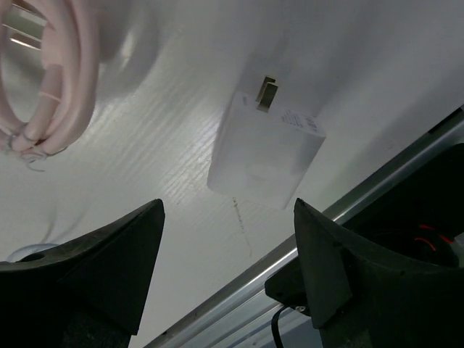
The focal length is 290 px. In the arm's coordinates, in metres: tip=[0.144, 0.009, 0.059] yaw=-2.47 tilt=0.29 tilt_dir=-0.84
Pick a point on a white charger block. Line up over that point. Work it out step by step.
White charger block: at (264, 151)
Spot straight below the gripper: (230, 180)
Offset right in the picture ≈ 0.020 m
Offset up in the picture ≈ 0.019 m
Picture right, in the arm's axes = (cos(yaw), sin(yaw)) = (cos(-2.47), sin(-2.47)) = (-0.783, -0.622)
Picture up, in the arm's axes = (-sin(yaw), cos(yaw)) = (0.622, -0.783)
Move = offset right × picture right + offset up × picture up = 0.020 × (-0.783, -0.622) + 0.019 × (0.622, -0.783) = (-0.004, -0.027) m
Goal = tip + move = (0.144, 0.009) + (-0.004, -0.027) = (0.140, -0.018) m
Distance to move = √((-0.004)² + (-0.027)²) = 0.027 m
Lined up to begin with (within 0.02 m)? 0.027 ≥ 0.02, so no
